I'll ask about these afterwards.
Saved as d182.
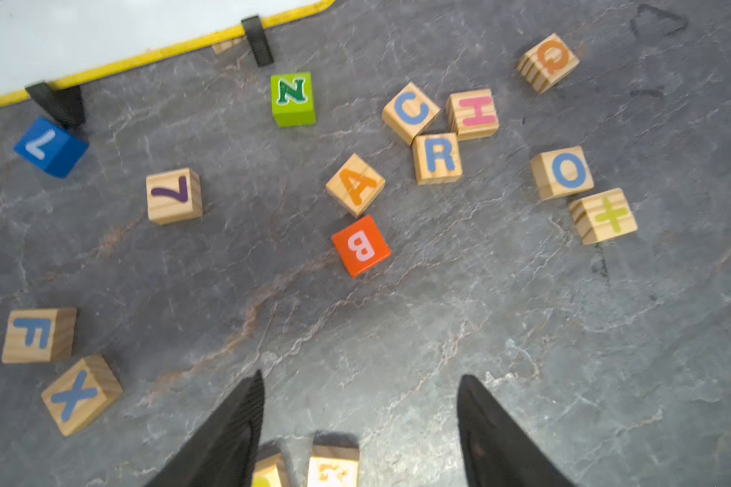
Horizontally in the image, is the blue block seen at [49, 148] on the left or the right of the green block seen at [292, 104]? left
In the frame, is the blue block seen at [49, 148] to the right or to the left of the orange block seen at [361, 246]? left
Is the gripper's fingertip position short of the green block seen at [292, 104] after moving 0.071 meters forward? yes
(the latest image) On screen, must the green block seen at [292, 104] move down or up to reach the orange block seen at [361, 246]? down
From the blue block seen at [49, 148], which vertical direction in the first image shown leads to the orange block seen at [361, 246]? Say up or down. down
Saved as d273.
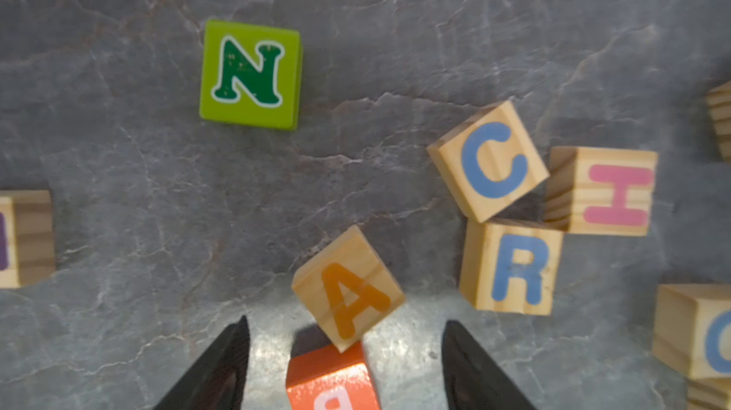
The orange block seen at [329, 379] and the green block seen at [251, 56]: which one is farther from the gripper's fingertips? the green block
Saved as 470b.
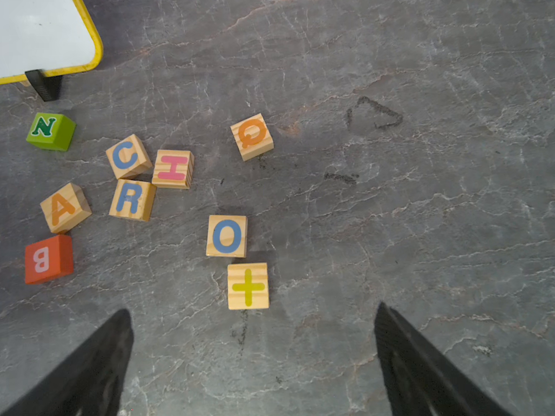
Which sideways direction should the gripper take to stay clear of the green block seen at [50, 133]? right
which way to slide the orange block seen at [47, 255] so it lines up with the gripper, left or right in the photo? right
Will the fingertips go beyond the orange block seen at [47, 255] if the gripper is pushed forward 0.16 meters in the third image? yes
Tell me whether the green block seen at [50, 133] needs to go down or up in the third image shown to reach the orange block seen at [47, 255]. down
